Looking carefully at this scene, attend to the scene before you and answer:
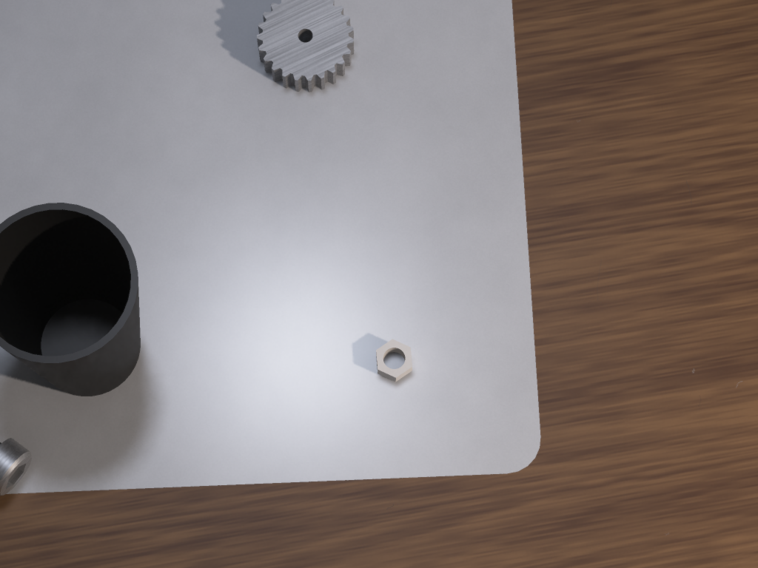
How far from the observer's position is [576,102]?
3.191 ft

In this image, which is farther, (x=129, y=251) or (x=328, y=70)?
(x=328, y=70)

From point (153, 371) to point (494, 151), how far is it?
19.3 cm

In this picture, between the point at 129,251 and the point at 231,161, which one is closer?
the point at 129,251

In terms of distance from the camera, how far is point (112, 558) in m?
0.910

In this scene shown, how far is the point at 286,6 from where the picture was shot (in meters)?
0.969

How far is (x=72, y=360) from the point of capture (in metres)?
0.826

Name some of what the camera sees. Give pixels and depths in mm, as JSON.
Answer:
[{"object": "nut", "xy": [400, 350], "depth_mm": 930}, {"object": "cup", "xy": [69, 297], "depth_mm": 933}]

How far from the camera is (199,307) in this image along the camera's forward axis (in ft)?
3.092

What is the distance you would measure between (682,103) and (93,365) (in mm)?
317

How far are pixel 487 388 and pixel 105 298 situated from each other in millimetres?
182

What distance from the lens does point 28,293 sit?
900 mm

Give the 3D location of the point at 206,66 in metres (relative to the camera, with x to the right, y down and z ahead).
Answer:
(-0.084, -0.106, 0.976)

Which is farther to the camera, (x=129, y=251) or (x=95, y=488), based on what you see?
(x=95, y=488)

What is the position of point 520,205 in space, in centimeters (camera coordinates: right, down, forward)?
(6.7, -3.7, 95.7)

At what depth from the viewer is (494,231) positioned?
3.129ft

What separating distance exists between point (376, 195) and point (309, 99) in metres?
0.059

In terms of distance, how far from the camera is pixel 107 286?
0.916 metres
